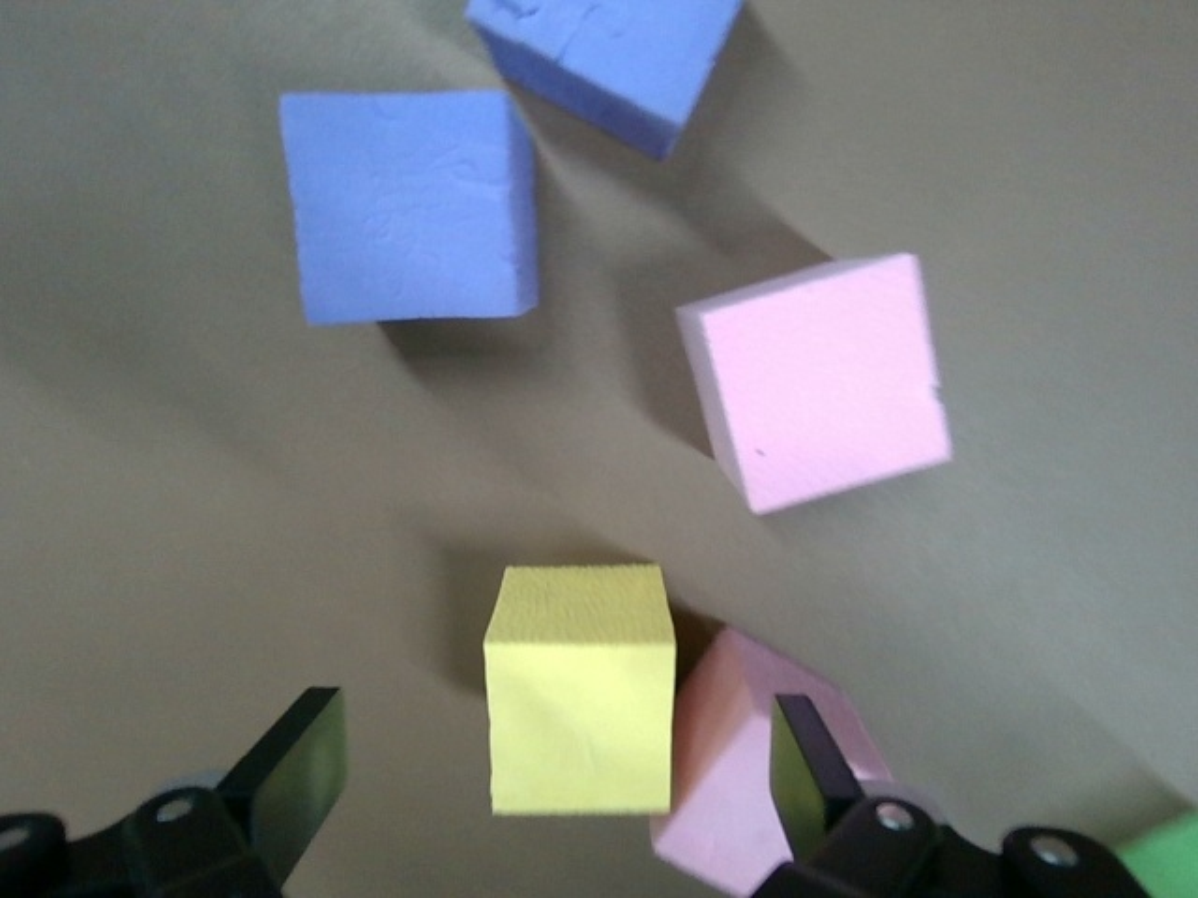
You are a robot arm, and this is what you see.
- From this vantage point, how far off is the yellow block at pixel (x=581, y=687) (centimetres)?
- 22.7 centimetres
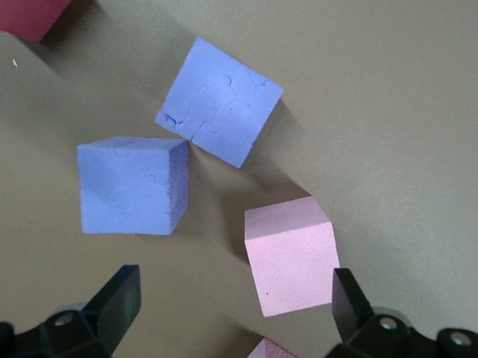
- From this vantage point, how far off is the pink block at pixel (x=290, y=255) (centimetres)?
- 22.0 centimetres
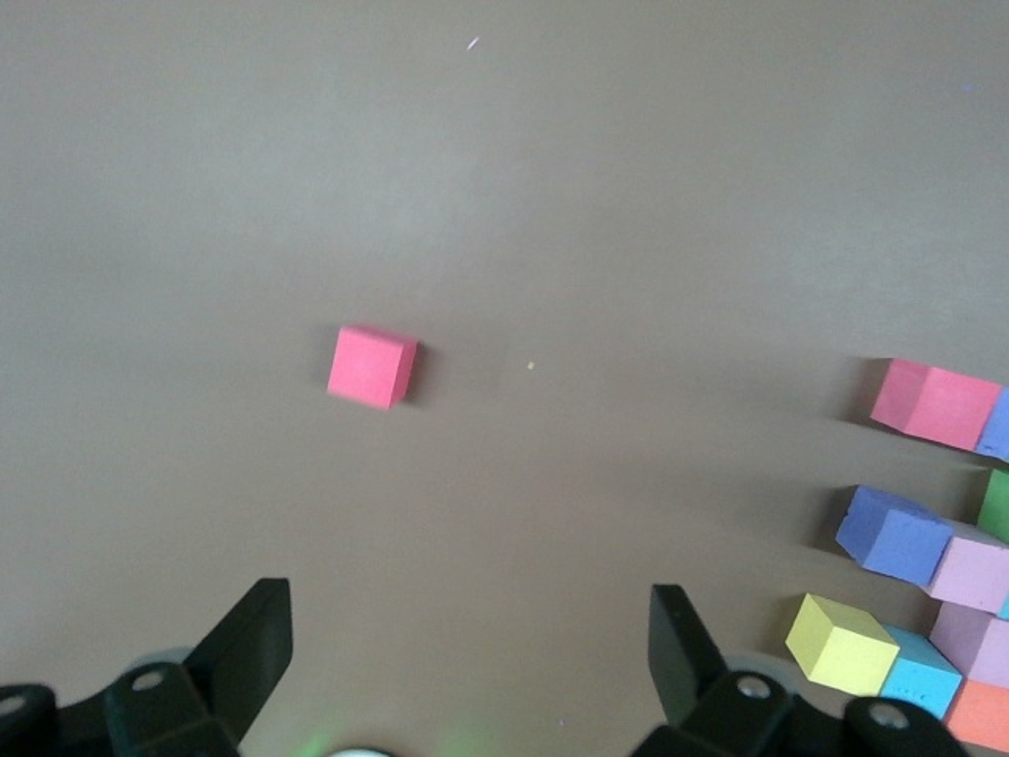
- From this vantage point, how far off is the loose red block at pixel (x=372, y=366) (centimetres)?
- 54.5 centimetres
